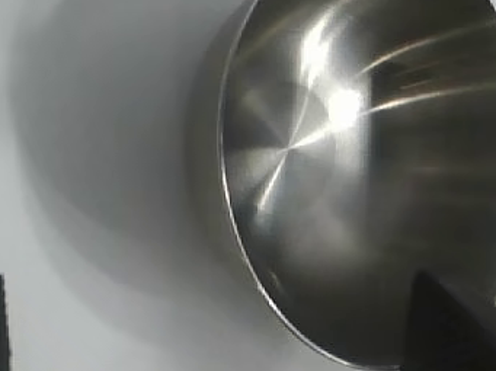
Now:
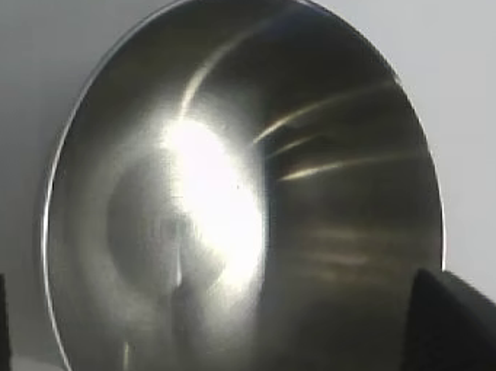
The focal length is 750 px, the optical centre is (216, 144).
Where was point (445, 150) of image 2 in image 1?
hidden
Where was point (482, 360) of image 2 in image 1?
on the gripper
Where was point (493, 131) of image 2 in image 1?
out of view
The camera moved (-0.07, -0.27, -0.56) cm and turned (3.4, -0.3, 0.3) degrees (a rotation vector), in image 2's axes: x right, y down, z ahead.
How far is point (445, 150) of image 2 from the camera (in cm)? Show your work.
Same point in image 1: hidden, so can't triangulate
Estimated depth ≈ 53.3 cm
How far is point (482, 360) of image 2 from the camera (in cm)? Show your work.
Same point in image 1: it moves with the camera, so can't triangulate
Estimated depth ≈ 9.5 cm
